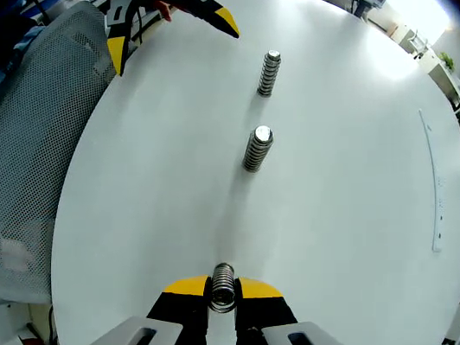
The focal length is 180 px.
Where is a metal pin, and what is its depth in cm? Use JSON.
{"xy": [260, 140], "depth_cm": 10.8}
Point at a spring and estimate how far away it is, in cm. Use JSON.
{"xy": [222, 303], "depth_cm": 9.0}
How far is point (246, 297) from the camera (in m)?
0.081
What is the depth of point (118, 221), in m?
0.159
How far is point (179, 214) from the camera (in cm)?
15.9
